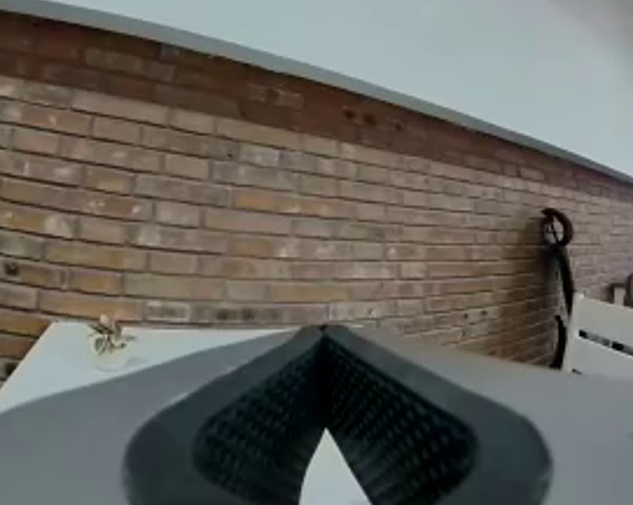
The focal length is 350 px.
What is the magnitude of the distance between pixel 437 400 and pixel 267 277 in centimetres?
86.5

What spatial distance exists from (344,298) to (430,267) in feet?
1.11

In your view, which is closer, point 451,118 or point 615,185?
point 451,118

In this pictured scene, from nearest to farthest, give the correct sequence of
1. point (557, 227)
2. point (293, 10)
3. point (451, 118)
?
point (293, 10) < point (451, 118) < point (557, 227)

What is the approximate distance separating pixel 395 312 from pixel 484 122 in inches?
27.57

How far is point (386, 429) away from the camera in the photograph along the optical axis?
0.09 meters

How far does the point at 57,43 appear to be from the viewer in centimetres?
62.1

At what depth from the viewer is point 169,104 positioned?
76.4 cm

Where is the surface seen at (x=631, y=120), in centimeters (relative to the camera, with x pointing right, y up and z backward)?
(214.2, 72.9, -178.6)

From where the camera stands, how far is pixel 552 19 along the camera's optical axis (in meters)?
1.29

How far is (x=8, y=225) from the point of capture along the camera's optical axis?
0.65m

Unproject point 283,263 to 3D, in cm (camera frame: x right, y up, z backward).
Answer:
(-8.6, -2.9, -94.5)

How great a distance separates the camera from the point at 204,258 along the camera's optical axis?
853 mm

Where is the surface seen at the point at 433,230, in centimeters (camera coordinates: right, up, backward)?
(39.2, 6.4, -116.8)

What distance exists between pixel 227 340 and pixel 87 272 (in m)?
0.35

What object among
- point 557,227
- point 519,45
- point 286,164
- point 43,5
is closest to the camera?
point 43,5

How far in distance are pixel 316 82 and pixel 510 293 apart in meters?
1.14

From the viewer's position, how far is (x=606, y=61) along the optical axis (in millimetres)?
1604

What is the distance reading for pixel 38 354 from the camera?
1.797ft

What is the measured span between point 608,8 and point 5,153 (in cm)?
341.2

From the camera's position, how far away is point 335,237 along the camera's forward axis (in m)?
1.00

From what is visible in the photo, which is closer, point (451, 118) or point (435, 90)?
point (435, 90)

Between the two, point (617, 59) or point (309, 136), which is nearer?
point (309, 136)
